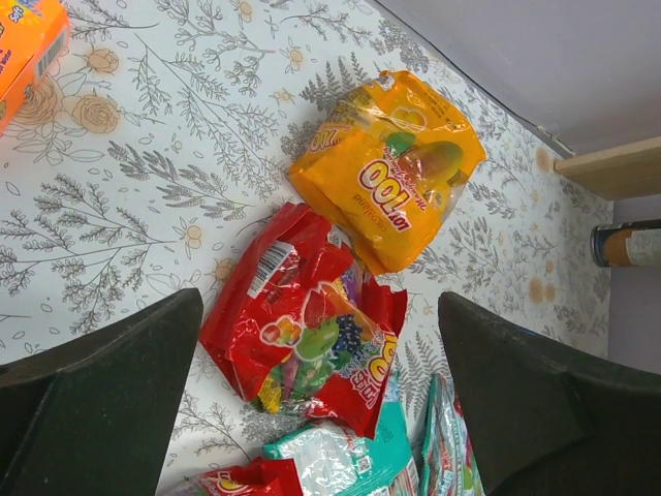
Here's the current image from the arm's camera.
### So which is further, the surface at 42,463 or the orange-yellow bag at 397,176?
the orange-yellow bag at 397,176

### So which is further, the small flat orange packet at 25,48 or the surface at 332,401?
the surface at 332,401

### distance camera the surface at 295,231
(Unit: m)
about 0.305 m

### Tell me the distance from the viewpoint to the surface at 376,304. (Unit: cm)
about 33.6 cm

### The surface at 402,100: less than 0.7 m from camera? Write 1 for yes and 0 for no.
1

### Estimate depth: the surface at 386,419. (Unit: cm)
about 36.9 cm

